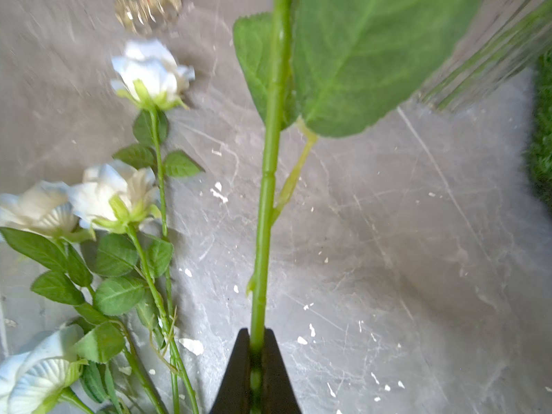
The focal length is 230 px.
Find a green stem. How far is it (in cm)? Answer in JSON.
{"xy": [273, 125], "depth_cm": 7.0}
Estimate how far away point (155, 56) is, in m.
0.238
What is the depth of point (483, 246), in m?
0.236
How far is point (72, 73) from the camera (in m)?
0.313
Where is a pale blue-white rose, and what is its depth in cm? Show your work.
Position in the image: (31, 375)
Endpoints: (17, 354), (48, 396)
Size in the image = sqrt((48 - 17)^2 + (396 - 354)^2) = 52 px
Physical size: about 4.2 cm
Distance from the camera = focal length * physical size / size in the image = 230 * 4.2 / 52 = 18.6 cm
